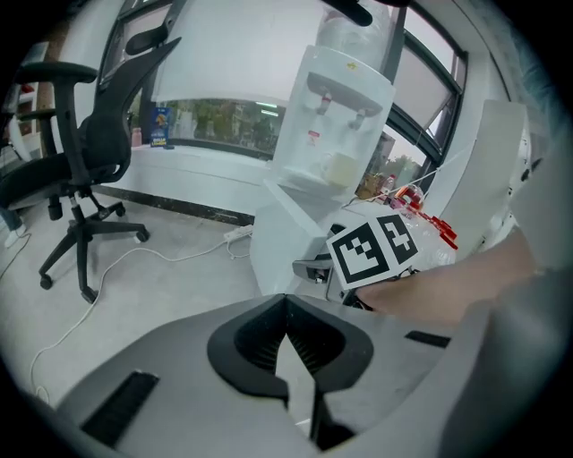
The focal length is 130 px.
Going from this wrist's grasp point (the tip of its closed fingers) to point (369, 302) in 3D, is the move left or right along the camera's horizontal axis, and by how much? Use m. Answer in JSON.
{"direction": "right", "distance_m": 0.088}

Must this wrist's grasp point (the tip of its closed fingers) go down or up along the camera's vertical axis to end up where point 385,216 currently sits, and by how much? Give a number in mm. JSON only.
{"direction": "up", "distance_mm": 66}

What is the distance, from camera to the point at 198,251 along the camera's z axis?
591 millimetres

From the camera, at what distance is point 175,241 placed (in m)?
0.590

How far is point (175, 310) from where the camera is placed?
1.165ft

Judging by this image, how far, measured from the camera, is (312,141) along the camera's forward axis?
376 millimetres

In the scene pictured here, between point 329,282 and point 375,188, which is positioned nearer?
point 329,282

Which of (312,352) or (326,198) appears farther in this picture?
(326,198)

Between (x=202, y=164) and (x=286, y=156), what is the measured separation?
1.709 feet

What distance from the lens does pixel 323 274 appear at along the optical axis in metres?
0.191

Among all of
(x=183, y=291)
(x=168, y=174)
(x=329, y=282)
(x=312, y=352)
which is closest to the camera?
(x=312, y=352)

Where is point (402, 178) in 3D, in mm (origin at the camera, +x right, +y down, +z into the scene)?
(1178, -513, 1079)

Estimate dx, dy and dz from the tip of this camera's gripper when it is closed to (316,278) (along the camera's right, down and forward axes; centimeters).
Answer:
(3.9, 2.4, 9.0)

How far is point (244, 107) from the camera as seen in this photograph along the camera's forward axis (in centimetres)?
74.0

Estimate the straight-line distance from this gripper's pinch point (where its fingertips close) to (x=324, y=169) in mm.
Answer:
395

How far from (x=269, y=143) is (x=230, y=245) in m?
0.763

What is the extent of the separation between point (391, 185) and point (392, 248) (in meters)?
0.971

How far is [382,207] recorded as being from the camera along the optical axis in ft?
2.830

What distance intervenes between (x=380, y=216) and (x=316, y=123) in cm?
38.1

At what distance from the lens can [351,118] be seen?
12.97 inches

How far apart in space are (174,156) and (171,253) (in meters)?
0.531

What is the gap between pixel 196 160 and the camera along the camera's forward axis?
60.5 centimetres

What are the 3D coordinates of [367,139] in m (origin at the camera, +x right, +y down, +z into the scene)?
(0.263, -0.292, 0.353)

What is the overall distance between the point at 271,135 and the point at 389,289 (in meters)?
1.075

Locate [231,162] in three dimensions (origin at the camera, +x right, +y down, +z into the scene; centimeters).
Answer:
(-28.4, -34.4, 63.0)

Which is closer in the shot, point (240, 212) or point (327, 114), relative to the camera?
point (327, 114)

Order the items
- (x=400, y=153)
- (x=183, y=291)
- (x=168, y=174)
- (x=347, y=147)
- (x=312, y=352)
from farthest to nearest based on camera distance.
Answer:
(x=400, y=153) → (x=168, y=174) → (x=183, y=291) → (x=347, y=147) → (x=312, y=352)
